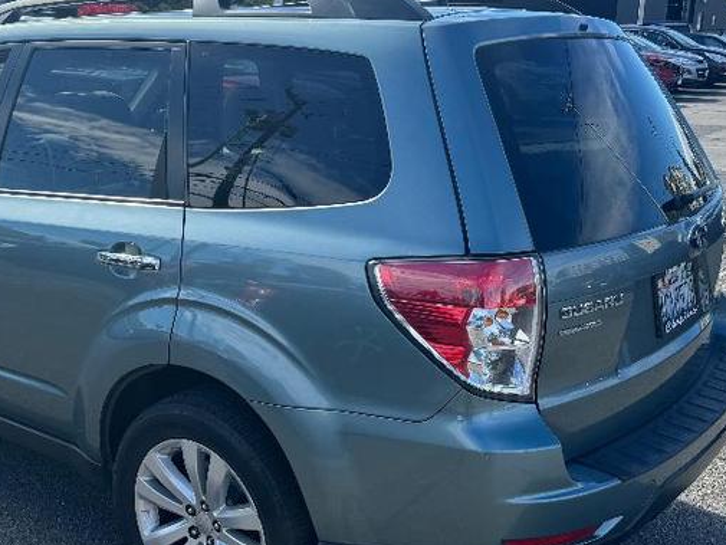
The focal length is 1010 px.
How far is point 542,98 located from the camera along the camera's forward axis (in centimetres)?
281

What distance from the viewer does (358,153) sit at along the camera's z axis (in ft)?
8.77

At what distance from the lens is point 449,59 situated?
104 inches

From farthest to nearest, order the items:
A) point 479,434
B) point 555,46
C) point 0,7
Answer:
point 0,7
point 555,46
point 479,434

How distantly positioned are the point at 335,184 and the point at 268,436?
0.73m

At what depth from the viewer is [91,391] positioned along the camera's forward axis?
3.16 m

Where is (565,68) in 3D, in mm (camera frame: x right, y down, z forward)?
(581, -590, 2987)

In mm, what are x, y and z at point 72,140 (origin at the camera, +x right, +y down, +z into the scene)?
(-971, -443, 3306)

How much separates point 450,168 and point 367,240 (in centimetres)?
27

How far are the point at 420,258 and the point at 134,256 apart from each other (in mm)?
946

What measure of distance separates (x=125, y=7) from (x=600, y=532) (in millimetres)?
2770

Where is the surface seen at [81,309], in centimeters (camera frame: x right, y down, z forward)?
(-89, 12, 313)

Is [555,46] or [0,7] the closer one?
[555,46]

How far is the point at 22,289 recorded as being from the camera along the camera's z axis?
10.8 ft

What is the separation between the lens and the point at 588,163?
286cm

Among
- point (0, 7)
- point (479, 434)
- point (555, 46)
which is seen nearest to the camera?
point (479, 434)

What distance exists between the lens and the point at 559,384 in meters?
2.62

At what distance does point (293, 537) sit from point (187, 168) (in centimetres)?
111

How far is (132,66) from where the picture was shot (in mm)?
3205

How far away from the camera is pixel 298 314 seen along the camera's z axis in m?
2.64

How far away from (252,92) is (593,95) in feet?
3.27

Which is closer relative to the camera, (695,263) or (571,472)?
(571,472)

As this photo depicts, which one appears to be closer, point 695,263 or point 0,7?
point 695,263
